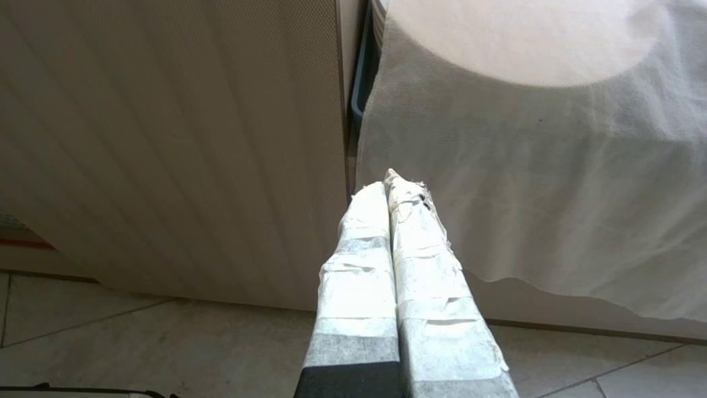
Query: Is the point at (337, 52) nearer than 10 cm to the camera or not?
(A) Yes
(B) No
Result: (B)
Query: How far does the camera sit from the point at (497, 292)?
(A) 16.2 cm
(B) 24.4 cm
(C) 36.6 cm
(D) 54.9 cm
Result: (D)
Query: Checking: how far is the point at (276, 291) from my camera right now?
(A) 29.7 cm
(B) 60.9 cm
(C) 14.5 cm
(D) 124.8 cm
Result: (B)
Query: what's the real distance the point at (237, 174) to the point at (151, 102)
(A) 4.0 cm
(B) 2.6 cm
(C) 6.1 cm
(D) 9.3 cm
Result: (D)
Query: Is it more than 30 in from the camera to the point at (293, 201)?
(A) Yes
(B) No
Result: (B)
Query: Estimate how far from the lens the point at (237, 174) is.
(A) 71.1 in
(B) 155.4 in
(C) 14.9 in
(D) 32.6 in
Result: (C)
